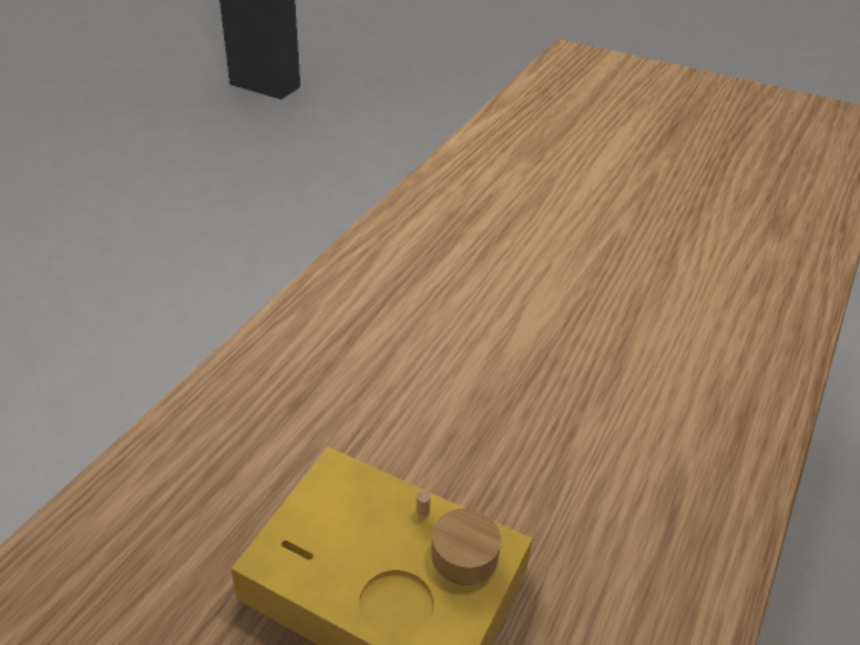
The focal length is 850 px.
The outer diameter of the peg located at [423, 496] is 1.0 centimeters.
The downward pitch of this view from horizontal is 41 deg.
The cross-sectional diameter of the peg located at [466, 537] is 4.7 centimeters.
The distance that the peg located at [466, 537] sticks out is 2.1 centimeters.
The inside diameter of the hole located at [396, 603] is 5.0 centimeters.
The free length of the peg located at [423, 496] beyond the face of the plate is 1.9 centimeters.
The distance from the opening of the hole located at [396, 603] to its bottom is 0.5 centimeters.
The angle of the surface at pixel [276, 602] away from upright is 1 deg.
